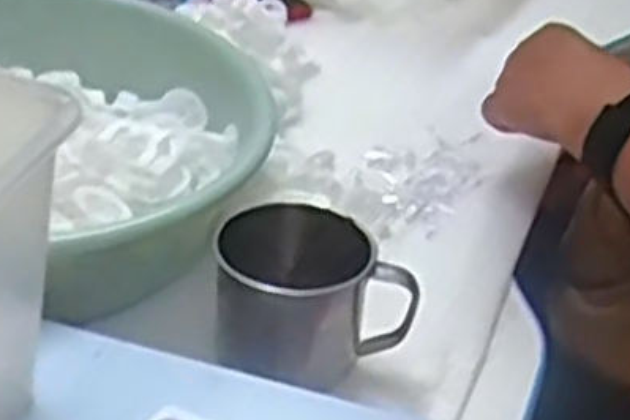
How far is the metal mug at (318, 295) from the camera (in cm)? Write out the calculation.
Edges: (216, 295), (420, 295)
True size: about 10.9 cm
Size in pixels = 420 - 216 = 204 px
Focal length: about 1120 px
Depth = focal length * true size / size in pixels = 1120 * 10.9 / 204 = 59.8 cm
